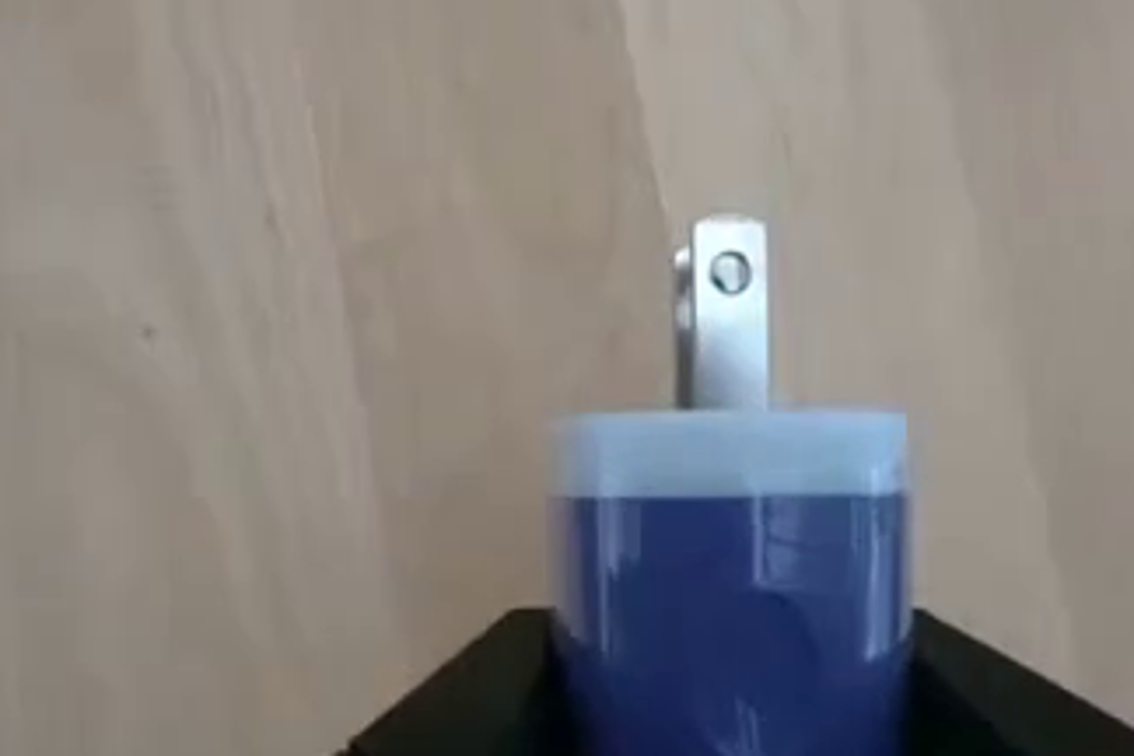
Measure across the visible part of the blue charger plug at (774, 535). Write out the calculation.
Physical span ~ 2.8 cm
Opposite edges: (558, 535), (908, 535)
Span in the image = 908 - 558 = 350 px
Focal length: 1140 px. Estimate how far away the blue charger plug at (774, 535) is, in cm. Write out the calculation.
Distance from the camera = focal length * physical span / span in the image = 1140 * 2.8 / 350 = 9.1 cm
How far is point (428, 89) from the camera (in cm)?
16.6
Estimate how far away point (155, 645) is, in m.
0.16
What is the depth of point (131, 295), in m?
0.16
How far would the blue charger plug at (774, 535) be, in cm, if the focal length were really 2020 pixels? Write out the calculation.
Distance from the camera = focal length * physical span / span in the image = 2020 * 2.8 / 350 = 16.2 cm
